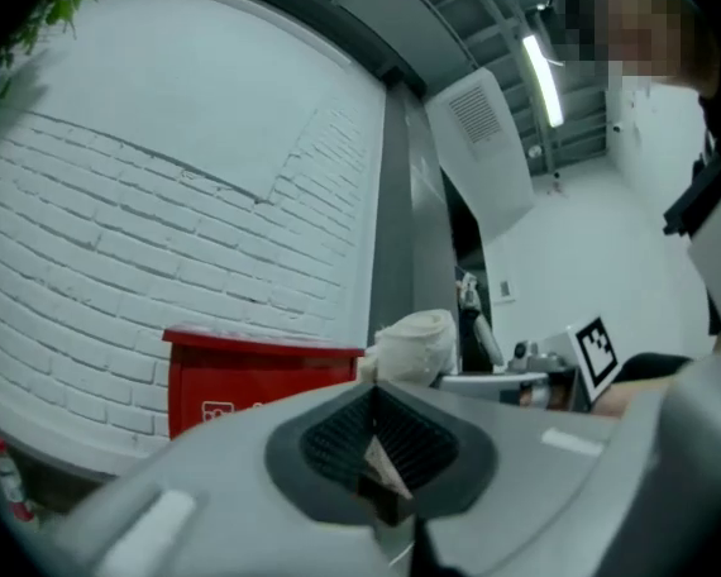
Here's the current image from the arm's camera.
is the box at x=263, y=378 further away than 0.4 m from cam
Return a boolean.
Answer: False
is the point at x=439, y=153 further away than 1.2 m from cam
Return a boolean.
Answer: True
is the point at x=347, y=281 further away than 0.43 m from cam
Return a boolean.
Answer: True
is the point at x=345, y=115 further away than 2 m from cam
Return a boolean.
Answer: False
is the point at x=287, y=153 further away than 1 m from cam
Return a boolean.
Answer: False
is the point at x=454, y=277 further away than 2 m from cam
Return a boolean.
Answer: False
